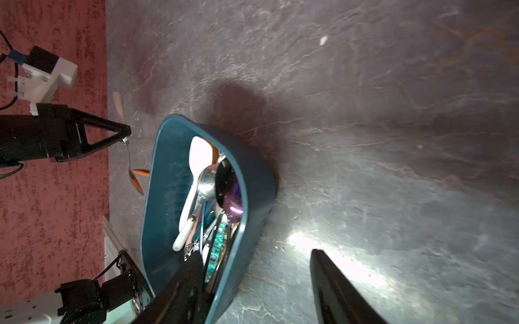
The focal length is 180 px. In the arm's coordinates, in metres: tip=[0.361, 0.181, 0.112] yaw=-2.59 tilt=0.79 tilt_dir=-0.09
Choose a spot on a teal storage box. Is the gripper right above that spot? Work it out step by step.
Teal storage box: at (253, 182)
Spot straight below the gripper: (323, 214)
Offset right in the picture ≈ -0.040 m
Offset up in the picture ≈ 0.030 m
Picture right, in the arm's axes = (cos(yaw), sin(yaw)) = (cos(-2.59), sin(-2.59)) = (-0.852, -0.524)
Picture up, in the arm's axes = (-sin(yaw), cos(yaw)) = (0.524, -0.852)
Move = offset right × picture right + offset up × picture up = -0.040 × (-0.852, -0.524) + 0.030 × (0.524, -0.852) = (0.050, -0.005) m
New position = tip + move = (0.361, 0.181) + (0.050, -0.005) = (0.411, 0.176) m
Distance to move = √(0.050² + (-0.005)²) = 0.050 m
Lined up (within 0.02 m)? 0.050 ≥ 0.02, so no
